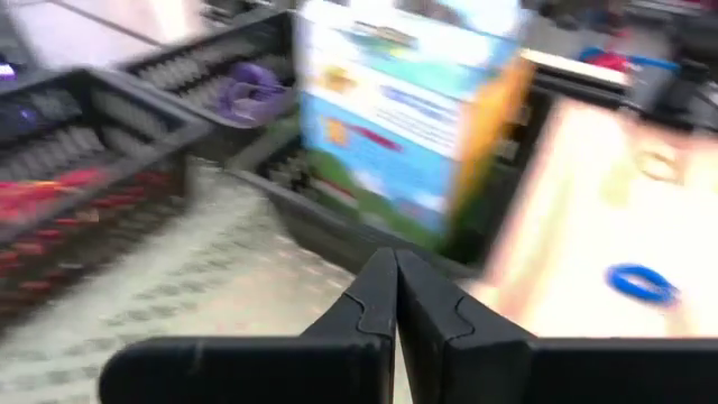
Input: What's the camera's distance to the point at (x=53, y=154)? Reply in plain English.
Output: It's about 213 millimetres away.
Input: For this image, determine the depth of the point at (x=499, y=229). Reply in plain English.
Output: The depth is 202 millimetres.
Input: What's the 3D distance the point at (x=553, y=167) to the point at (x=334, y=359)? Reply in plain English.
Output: Estimated: 535 millimetres.
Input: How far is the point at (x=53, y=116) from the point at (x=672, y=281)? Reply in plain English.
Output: It comes to 535 millimetres.
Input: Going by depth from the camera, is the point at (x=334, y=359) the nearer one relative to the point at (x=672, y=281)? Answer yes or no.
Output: yes
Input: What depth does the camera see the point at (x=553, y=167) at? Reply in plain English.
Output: Looks like 495 millimetres.
